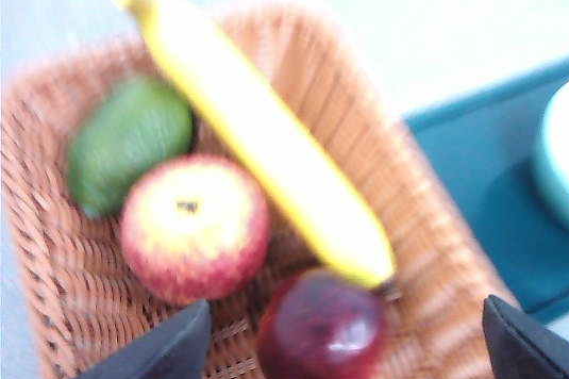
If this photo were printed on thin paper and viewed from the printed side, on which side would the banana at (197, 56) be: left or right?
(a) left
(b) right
a

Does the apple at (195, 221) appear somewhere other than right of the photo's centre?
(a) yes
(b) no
a

